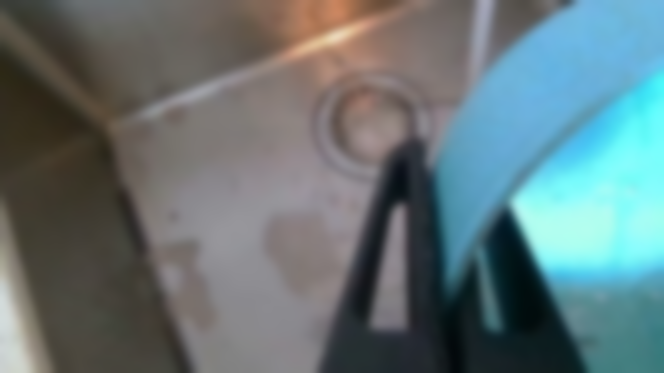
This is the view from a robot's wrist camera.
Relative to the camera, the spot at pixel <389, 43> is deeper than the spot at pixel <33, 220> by 24.1 centimetres.
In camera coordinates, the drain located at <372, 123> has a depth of 55.5 centimetres.
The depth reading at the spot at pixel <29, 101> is 41.3 centimetres.
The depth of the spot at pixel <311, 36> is 56.6 centimetres.
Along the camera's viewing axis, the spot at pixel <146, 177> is 54.2 centimetres out.
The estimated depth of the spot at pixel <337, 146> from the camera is 54.8 centimetres.
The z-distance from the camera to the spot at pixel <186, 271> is 51.0 centimetres.
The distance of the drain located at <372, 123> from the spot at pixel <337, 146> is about 4.1 centimetres.
